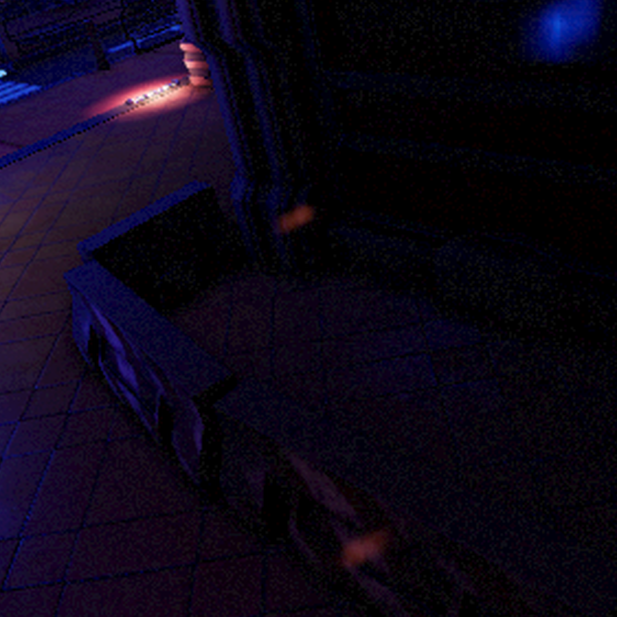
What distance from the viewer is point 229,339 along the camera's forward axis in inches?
254

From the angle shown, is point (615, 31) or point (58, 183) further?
point (58, 183)

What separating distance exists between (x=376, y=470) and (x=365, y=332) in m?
2.64

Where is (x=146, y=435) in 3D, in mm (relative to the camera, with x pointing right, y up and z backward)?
(-1285, -1032, -5539)

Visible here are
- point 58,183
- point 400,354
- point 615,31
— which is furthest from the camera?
point 58,183

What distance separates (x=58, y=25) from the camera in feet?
75.4

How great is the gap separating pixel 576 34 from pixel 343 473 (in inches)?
125

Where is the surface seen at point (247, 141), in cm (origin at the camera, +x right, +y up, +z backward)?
(-58, 156, -689)

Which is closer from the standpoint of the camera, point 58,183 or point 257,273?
point 257,273

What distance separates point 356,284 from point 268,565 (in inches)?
127

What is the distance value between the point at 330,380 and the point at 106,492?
191 centimetres

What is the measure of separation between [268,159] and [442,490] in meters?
4.25

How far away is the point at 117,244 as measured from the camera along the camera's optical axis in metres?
6.66

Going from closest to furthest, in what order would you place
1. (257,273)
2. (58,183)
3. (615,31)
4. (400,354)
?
(615,31), (400,354), (257,273), (58,183)

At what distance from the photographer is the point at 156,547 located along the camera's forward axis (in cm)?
456

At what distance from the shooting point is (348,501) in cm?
368

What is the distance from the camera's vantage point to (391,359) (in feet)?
18.8

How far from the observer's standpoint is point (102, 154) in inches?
460

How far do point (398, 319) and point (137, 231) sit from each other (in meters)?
2.62

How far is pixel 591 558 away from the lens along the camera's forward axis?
114 inches

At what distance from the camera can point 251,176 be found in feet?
23.4

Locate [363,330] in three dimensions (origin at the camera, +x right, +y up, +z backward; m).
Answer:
(0.48, -0.22, -6.16)
